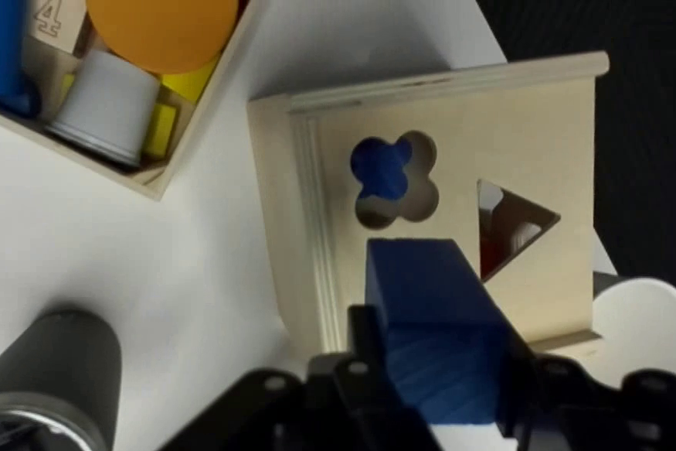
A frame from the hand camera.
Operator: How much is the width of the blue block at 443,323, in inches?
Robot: 1.3 in
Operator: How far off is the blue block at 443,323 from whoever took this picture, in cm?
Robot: 14.2 cm
